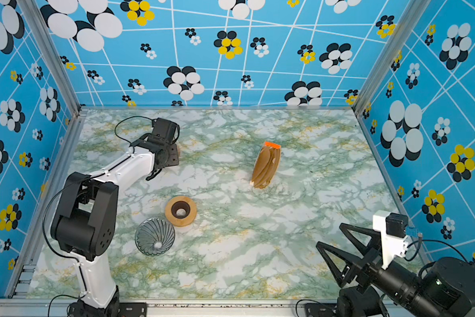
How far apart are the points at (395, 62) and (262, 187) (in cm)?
65.0
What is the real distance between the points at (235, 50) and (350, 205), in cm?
65.0
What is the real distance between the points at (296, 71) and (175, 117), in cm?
50.4
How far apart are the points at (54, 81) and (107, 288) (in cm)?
79.7
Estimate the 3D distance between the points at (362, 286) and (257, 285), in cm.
35.2
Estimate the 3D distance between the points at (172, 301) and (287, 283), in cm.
31.5
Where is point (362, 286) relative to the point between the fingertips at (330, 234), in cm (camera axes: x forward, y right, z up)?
-8.7, 1.8, -6.0
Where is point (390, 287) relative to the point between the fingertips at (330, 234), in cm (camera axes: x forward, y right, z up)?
-9.7, 6.0, -5.6
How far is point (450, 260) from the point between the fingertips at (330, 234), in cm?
19.2
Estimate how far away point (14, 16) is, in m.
0.884
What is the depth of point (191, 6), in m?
0.946
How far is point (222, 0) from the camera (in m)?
0.928
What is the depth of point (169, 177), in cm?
102.6
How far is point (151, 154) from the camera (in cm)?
67.7
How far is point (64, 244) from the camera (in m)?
0.518
